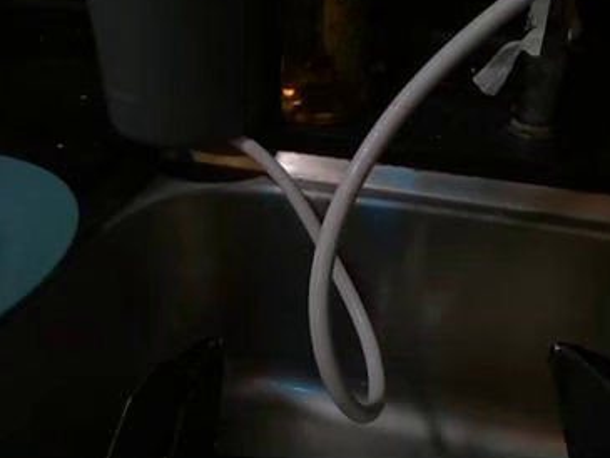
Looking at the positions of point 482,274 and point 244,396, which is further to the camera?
point 244,396

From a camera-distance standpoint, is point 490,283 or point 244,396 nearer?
point 490,283

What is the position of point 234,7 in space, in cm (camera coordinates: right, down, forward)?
(-4.1, -13.2, 40.9)

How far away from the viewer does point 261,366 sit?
19.65 inches

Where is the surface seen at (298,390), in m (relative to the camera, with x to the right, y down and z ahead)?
(-0.005, 0.120, 0.496)

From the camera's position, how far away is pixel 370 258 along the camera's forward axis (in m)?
0.440

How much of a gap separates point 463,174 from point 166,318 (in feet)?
0.715

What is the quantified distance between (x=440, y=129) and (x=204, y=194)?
16.6cm

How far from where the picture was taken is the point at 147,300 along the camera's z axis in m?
0.438

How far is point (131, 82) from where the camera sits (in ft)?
1.402

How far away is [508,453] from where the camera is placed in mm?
463

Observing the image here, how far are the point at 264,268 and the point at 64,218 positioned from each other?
0.175 metres

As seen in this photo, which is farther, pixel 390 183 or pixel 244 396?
pixel 244 396

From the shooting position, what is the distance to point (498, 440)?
1.531ft

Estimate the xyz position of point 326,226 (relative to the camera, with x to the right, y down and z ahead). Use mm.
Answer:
(11, -1, 321)

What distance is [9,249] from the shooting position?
0.316 m

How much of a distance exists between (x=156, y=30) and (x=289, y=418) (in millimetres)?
278

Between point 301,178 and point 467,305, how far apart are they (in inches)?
5.37

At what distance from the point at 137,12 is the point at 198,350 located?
343mm

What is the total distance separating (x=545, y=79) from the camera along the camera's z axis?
1.342 feet

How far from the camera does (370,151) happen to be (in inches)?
12.70
